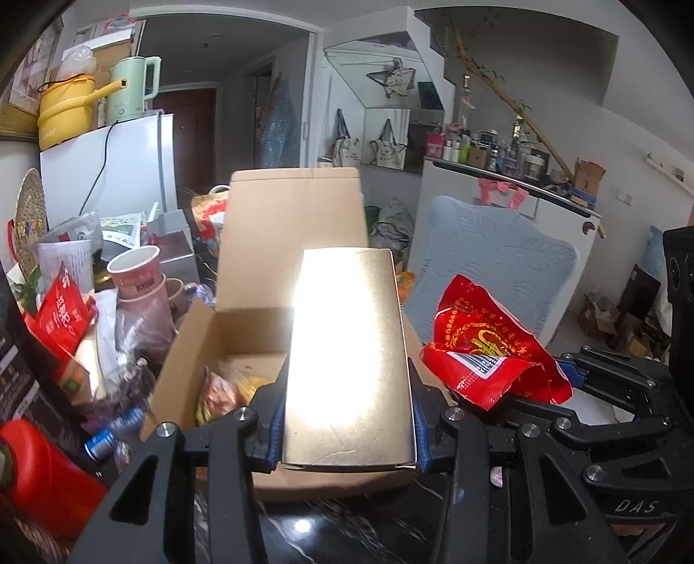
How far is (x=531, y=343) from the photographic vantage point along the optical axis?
0.111 meters

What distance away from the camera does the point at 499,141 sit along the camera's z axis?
4.346 ft

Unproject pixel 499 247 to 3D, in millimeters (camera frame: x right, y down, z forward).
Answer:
(406, -121, 613)

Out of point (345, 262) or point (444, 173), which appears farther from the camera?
point (444, 173)

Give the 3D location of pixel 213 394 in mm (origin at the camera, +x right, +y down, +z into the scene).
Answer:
(-145, 110, 251)

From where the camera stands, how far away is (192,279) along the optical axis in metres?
0.469

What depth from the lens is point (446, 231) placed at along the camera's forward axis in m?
0.675

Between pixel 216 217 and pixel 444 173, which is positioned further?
pixel 444 173

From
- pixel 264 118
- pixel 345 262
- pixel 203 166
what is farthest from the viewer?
pixel 203 166

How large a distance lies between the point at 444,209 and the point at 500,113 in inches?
57.88

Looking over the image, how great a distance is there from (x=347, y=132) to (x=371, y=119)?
362 mm

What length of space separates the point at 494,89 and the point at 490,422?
6.961 feet

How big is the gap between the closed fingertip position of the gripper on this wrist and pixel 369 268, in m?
0.049

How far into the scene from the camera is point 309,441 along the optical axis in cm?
7.6

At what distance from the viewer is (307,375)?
9.0 cm

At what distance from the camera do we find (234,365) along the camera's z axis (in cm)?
36.8

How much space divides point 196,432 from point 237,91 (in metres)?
3.599

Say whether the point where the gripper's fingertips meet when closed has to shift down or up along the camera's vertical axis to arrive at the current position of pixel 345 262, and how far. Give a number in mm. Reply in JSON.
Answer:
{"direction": "up", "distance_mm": 49}

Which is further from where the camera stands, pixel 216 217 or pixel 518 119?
pixel 518 119

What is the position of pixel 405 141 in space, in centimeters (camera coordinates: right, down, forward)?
(59.1, -151.8, 229.6)

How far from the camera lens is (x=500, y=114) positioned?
1.316 meters

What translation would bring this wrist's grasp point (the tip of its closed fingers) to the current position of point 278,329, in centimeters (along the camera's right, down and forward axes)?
(-9.7, 1.6, 24.5)

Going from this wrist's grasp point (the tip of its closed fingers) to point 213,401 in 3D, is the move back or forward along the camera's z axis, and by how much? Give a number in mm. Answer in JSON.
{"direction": "forward", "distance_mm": 115}

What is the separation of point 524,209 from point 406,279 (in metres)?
0.831

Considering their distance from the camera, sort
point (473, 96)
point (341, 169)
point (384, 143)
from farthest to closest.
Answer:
point (384, 143) → point (473, 96) → point (341, 169)

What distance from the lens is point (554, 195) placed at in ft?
3.383
